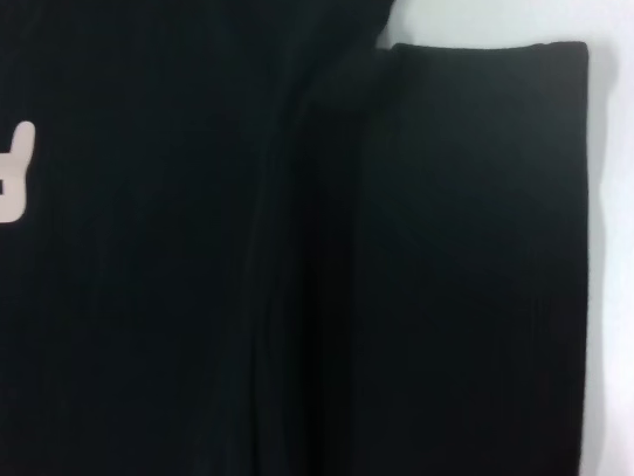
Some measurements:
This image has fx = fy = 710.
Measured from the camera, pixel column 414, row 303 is 22.8 cm away.
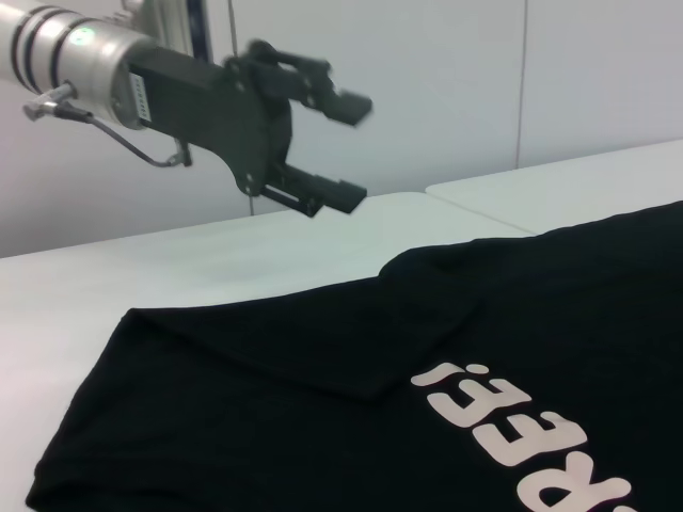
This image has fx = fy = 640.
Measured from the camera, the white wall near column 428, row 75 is 85.2 cm away.
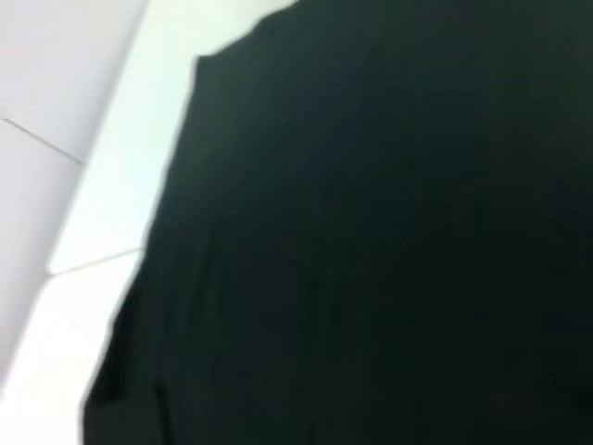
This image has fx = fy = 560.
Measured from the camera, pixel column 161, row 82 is 75.8 cm away.
